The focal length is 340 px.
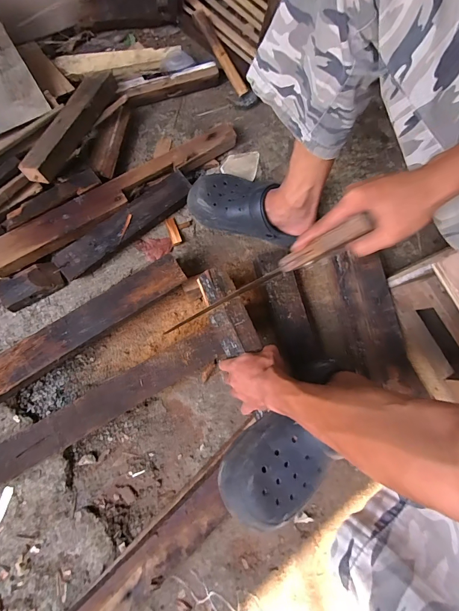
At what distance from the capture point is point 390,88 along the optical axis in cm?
39.6

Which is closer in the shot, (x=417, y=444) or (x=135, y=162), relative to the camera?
(x=417, y=444)

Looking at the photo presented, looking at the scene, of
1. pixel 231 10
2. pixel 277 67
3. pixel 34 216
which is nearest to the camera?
pixel 277 67

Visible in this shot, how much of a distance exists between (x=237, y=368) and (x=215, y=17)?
2.747 feet

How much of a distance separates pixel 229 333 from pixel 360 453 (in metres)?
0.285

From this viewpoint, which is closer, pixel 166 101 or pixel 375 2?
pixel 375 2

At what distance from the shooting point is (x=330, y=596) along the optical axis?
647 millimetres

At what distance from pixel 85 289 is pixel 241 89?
56.9cm

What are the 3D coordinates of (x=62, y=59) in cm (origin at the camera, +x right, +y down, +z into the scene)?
(-37.9, -55.9, 71.1)

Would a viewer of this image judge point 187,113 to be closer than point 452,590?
No

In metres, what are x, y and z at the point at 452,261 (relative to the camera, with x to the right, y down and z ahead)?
(0.293, -0.061, 0.475)

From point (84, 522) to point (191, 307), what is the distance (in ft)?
1.409

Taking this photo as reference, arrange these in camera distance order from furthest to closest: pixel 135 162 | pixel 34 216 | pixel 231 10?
pixel 231 10 → pixel 135 162 → pixel 34 216

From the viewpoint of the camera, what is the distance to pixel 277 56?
472 mm

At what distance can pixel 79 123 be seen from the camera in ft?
2.014

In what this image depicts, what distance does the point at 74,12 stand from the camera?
2.407 feet

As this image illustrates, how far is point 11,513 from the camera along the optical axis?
59.7 centimetres

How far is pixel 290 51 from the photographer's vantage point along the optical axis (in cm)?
46.1

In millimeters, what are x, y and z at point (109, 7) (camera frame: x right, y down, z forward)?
(-271, -673, 708)

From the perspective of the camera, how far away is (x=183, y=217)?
0.715 m

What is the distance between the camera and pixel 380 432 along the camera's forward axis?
29.1 centimetres

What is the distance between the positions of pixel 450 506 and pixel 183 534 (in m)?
0.430

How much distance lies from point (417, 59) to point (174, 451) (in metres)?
0.693
